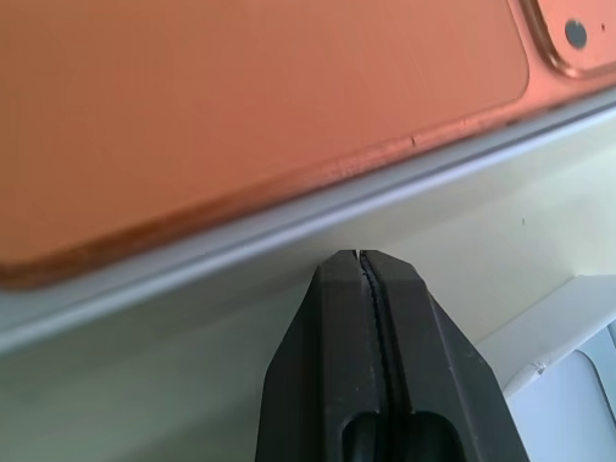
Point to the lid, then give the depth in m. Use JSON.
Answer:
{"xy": [615, 357], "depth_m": 0.130}

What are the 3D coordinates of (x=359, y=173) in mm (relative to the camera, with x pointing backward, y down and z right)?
(-92, -11, 10)

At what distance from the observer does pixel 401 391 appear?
60mm

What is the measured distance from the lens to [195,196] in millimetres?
79

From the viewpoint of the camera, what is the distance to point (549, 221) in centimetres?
12.9

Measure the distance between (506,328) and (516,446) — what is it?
6.3 centimetres

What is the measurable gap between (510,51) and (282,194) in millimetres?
70

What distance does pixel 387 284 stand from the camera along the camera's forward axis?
0.247ft

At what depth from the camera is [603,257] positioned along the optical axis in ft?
0.46

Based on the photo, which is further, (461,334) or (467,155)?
(467,155)

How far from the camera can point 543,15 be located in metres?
0.12

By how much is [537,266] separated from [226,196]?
0.292 feet

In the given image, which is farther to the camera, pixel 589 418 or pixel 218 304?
pixel 589 418

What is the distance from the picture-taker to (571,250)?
5.24 inches

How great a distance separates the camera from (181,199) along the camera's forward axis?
0.08 m

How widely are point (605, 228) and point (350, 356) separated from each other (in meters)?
0.11

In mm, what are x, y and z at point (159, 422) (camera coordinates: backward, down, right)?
(-83, 33, -26)

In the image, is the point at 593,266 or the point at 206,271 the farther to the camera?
the point at 593,266
